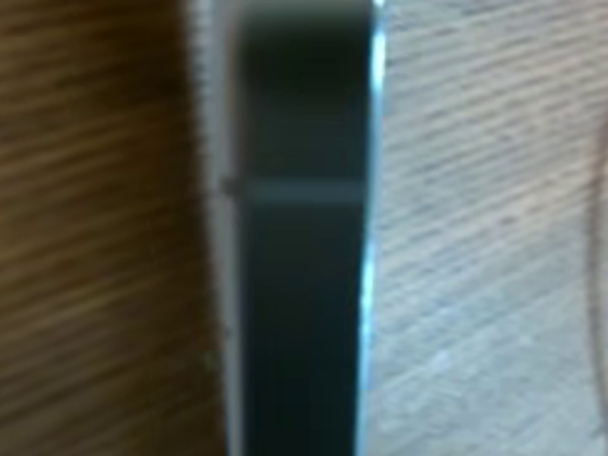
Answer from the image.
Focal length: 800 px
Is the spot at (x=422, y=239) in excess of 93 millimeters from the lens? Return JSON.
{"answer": true}
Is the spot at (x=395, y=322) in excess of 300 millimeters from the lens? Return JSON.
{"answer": false}
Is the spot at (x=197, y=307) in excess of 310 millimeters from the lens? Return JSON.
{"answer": false}
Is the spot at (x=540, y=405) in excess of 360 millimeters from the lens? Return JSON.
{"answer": false}
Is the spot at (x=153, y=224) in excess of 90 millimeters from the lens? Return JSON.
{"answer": true}
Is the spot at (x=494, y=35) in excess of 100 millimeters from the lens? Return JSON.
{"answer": true}
